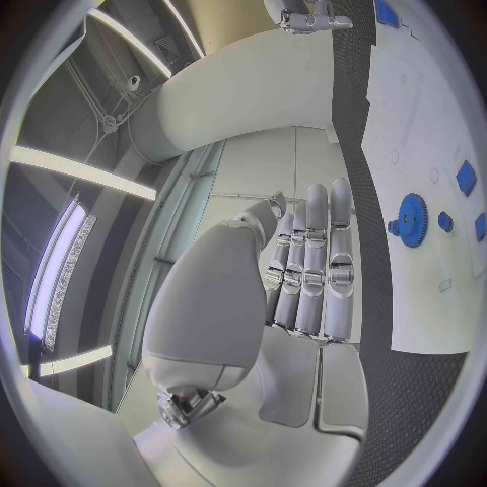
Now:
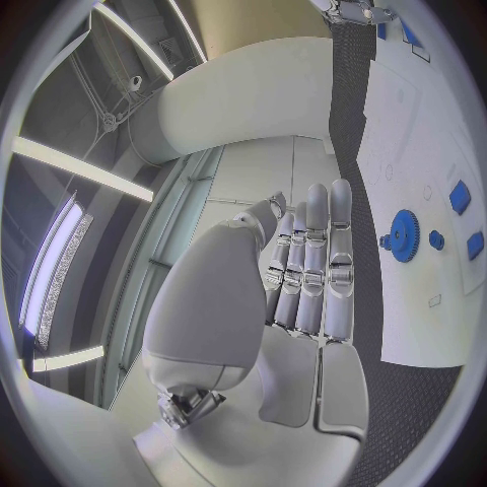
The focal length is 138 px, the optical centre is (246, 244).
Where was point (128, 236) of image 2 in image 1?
[132, 236]
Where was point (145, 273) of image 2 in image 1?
[151, 271]
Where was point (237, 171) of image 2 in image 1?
[240, 165]
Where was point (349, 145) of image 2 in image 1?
[353, 132]
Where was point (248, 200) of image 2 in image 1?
[251, 193]
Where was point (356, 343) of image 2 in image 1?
[365, 332]
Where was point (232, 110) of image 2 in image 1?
[233, 103]
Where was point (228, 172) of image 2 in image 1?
[231, 166]
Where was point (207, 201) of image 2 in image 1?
[210, 196]
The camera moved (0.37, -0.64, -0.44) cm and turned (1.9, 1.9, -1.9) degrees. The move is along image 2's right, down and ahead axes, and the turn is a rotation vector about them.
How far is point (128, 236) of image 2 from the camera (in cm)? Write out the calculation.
Match in image 1: (132, 236)
Lens distortion: too large to triangulate
Estimated depth ≈ 135.6 cm
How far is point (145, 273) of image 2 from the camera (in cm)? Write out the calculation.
Match in image 1: (151, 271)
Lens distortion: too large to triangulate
Estimated depth ≈ 152.8 cm
